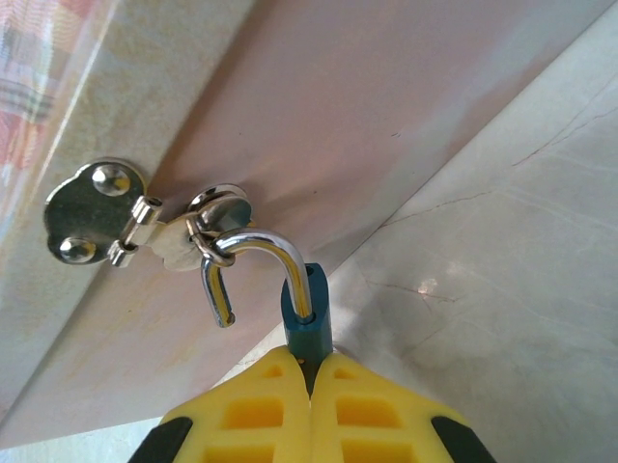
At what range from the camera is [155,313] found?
0.307 feet

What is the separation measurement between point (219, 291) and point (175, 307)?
0.026 meters

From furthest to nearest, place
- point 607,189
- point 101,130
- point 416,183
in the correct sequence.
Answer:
1. point 416,183
2. point 607,189
3. point 101,130

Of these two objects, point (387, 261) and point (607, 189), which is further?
point (387, 261)

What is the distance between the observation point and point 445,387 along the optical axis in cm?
9.4

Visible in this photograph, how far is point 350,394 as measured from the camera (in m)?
0.071

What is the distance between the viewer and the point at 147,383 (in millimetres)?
125

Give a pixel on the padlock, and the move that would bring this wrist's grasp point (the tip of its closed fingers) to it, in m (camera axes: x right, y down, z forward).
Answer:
(307,323), offset (-0.001, -0.015, -0.010)

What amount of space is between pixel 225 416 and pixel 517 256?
0.072 meters

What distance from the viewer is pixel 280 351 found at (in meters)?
0.089

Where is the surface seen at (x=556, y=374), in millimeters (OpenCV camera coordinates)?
(53, 30, 79)

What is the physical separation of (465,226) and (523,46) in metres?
0.042

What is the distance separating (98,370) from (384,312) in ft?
0.266

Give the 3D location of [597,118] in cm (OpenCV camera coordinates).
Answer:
(6.3, -2.5, 8.1)

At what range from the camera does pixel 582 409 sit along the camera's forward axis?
0.247ft

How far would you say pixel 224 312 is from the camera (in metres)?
0.080

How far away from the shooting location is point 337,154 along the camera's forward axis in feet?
0.264

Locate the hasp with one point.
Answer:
(97,207)

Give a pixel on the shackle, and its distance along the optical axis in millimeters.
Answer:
[256,241], 71 millimeters

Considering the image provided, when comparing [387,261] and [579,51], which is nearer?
[579,51]
